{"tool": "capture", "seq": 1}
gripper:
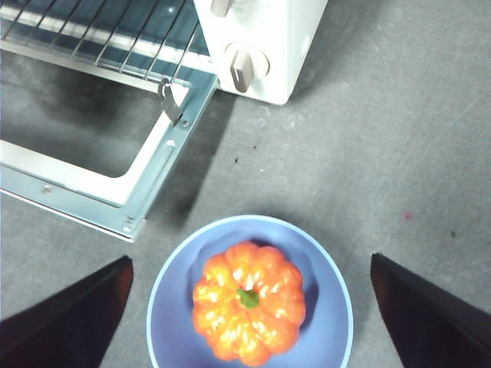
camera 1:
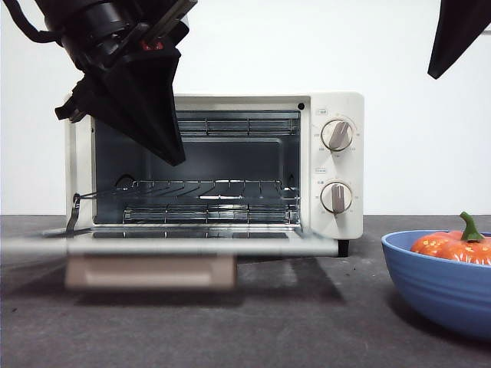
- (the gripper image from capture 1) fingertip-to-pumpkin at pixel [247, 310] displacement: Left 0.1 inches, down 3.4 inches, forward 3.0 inches.
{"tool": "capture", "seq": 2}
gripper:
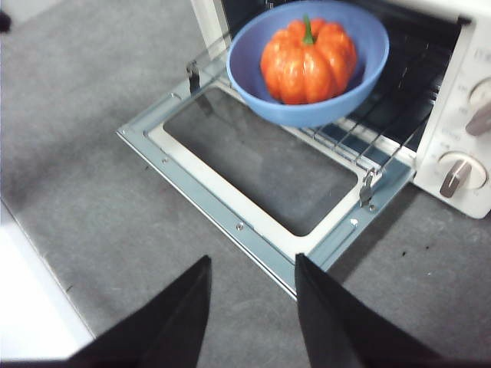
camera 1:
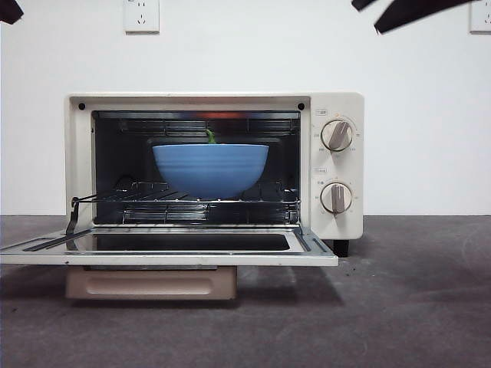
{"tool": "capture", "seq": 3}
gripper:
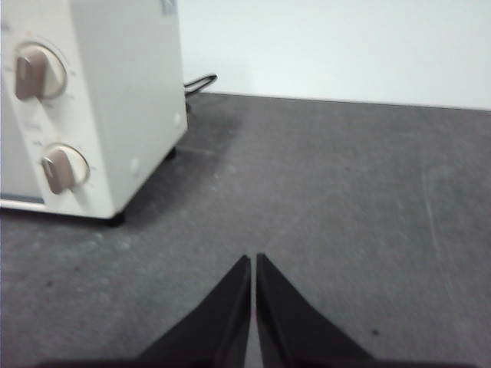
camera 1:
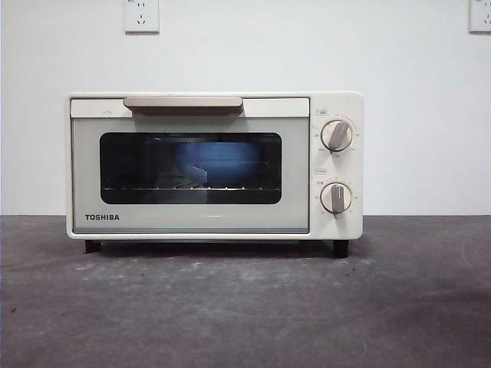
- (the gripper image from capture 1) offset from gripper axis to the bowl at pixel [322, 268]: Right 2.0 inches, down 2.9 inches.
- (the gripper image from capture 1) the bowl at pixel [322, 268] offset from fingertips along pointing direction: 4.1 inches.
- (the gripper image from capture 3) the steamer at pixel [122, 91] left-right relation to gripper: Left.
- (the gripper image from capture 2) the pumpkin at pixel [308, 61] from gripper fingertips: 8.2 inches.
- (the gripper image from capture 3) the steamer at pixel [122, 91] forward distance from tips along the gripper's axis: 8.0 inches.
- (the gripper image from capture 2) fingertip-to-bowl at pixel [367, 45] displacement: Right 3.8 inches, up 2.9 inches, forward 8.3 inches.
